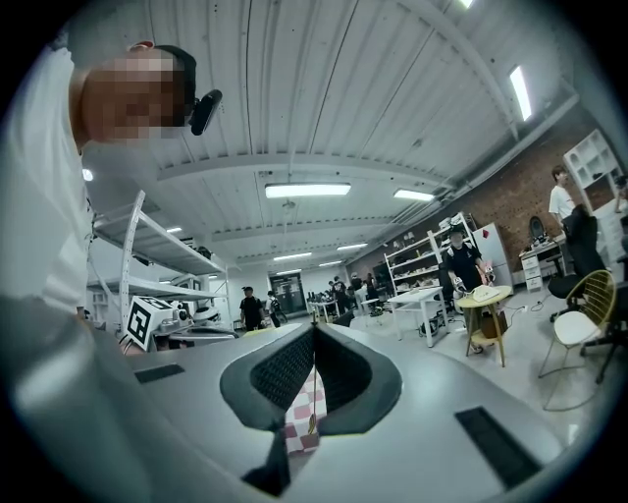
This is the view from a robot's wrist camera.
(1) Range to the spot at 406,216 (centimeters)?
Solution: Approximately 402.8 centimeters.
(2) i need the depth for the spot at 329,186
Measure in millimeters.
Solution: Approximately 1918 millimeters.
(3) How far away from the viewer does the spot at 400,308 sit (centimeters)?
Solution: Approximately 235.0 centimeters.
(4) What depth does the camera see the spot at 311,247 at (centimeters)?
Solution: Approximately 493.4 centimeters.
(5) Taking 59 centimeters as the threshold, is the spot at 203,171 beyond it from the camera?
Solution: Yep.
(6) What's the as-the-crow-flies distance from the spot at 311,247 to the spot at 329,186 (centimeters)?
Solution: Approximately 313.4 centimeters.
